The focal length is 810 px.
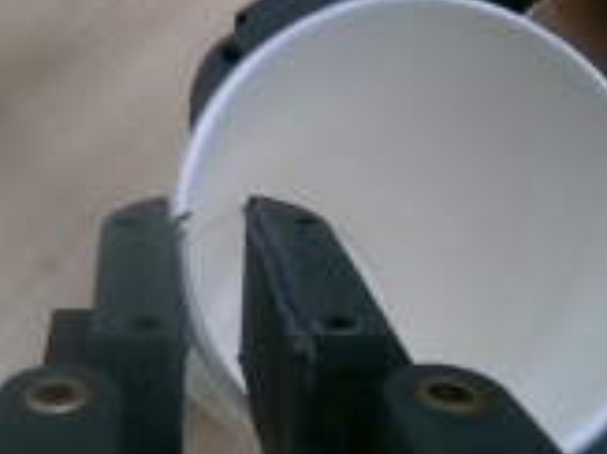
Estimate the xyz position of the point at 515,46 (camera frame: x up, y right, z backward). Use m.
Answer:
(0.025, 0.028, -0.119)

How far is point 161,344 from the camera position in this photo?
73mm

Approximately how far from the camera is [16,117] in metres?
0.225

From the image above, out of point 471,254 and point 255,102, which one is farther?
point 471,254

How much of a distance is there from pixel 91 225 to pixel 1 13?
0.287 ft

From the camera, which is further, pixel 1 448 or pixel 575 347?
pixel 575 347

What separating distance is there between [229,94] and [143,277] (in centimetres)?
2.9

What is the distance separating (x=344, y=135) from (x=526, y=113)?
0.029 meters

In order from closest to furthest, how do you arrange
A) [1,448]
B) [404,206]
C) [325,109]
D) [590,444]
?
[1,448] < [590,444] < [325,109] < [404,206]

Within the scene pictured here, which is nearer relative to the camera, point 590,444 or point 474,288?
point 590,444

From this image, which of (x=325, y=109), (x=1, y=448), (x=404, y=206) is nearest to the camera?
(x=1, y=448)

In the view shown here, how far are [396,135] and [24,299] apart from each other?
10.0cm

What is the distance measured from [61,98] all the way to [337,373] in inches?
7.43

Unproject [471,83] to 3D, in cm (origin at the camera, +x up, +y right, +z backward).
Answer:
(2.1, 2.4, -12.8)

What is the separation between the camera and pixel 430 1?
111mm

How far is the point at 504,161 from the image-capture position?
0.455 ft

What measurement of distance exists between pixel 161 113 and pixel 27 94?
0.153 feet

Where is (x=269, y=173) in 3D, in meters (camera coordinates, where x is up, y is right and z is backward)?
(0.009, -0.006, -0.144)

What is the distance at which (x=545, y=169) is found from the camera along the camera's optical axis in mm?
133

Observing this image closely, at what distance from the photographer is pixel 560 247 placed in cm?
13.3

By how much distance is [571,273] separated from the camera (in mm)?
129

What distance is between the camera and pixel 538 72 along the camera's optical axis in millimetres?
122

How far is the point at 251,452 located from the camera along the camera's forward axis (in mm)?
198
